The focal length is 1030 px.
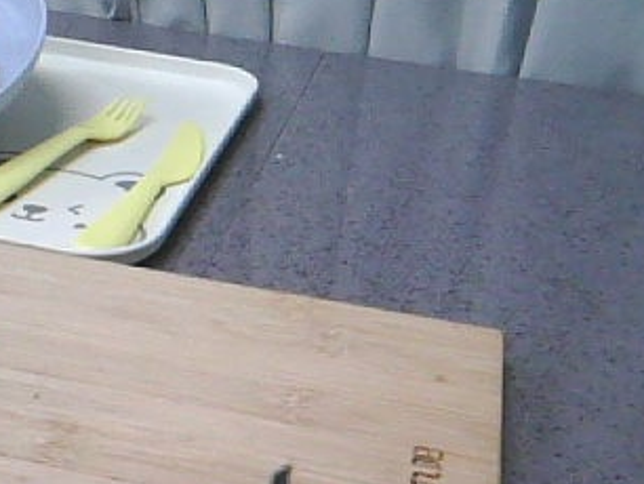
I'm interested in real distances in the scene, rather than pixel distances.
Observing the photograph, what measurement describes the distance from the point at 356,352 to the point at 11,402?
0.425 feet

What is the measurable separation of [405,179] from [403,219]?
0.160ft

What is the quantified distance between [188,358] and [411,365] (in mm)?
83

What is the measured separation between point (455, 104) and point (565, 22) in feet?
0.344

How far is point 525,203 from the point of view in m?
0.574

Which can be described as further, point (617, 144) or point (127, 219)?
point (617, 144)

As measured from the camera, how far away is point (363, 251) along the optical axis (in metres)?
0.503

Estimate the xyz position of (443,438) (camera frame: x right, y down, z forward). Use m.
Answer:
(0.041, 0.067, 0.353)

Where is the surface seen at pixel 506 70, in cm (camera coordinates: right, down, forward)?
(13.0, -12.1, 76.2)

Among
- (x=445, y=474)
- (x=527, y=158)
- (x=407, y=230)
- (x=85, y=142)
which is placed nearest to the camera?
(x=445, y=474)

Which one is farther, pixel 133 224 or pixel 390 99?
pixel 390 99

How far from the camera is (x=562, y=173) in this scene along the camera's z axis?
0.615 meters

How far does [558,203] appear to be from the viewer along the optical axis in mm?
579

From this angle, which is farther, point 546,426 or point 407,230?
point 407,230

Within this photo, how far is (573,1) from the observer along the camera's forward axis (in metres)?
0.730

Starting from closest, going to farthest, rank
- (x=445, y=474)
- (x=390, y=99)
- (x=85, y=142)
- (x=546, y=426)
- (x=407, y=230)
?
1. (x=445, y=474)
2. (x=546, y=426)
3. (x=407, y=230)
4. (x=85, y=142)
5. (x=390, y=99)

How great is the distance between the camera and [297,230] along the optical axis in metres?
0.515

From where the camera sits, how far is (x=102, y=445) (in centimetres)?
32.9

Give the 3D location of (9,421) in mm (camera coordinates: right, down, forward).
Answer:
(-103, 59, 333)

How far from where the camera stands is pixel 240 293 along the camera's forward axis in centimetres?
42.1

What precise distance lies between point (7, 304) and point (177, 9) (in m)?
0.425

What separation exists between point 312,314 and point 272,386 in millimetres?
51

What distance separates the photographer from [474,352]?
40.2 centimetres
